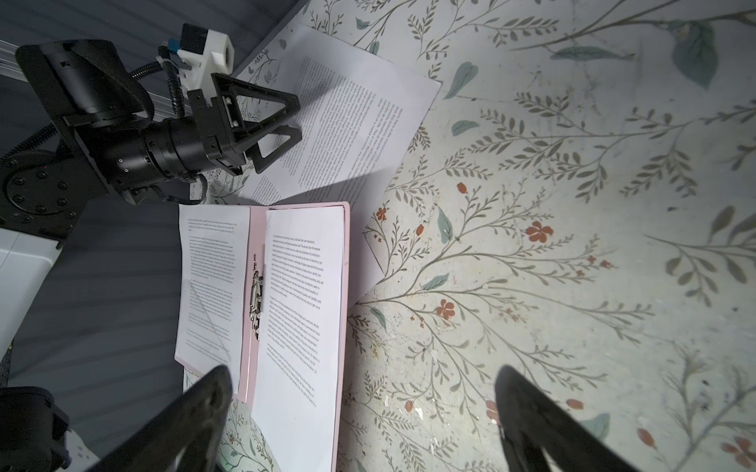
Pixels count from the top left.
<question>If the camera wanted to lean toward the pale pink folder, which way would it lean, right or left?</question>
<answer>left</answer>
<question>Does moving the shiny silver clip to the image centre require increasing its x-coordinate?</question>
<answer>yes</answer>
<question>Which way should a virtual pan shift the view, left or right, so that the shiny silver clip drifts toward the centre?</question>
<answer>left</answer>
